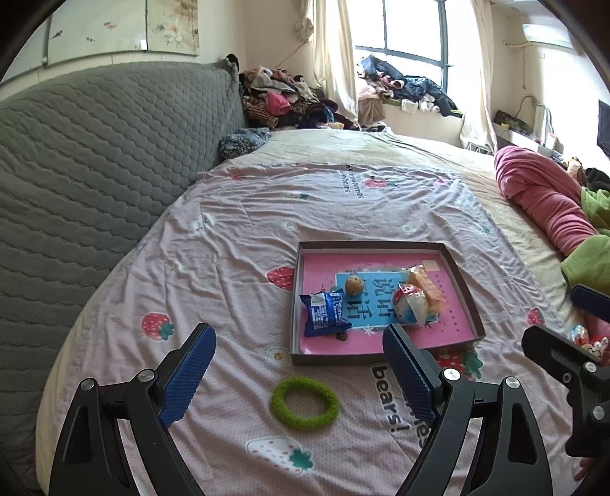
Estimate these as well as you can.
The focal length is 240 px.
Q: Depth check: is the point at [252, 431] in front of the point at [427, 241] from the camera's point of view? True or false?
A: True
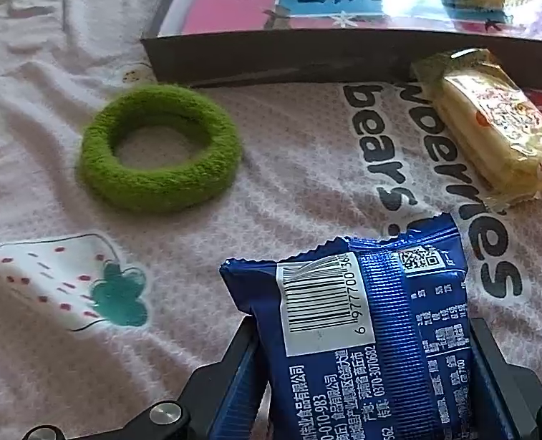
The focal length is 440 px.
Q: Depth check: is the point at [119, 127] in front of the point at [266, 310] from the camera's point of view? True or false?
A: False
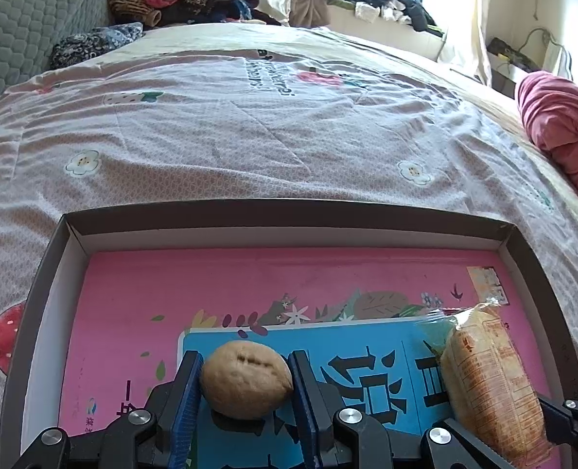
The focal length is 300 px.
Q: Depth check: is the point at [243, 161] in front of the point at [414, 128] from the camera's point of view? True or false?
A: True
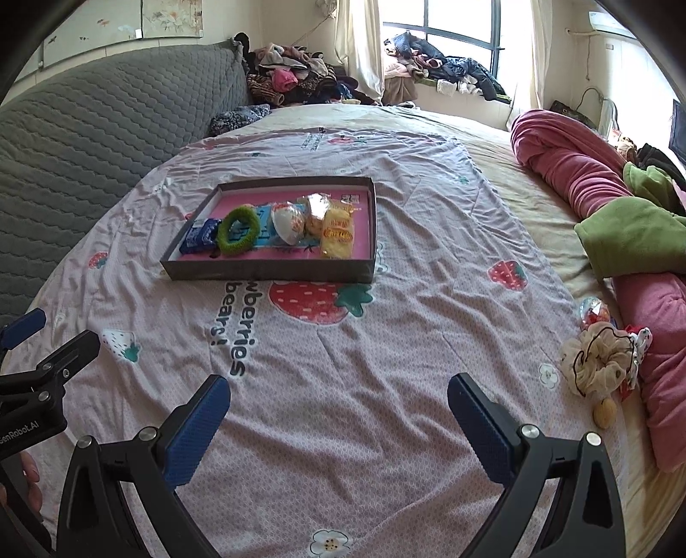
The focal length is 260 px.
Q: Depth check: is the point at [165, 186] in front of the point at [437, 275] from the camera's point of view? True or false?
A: False
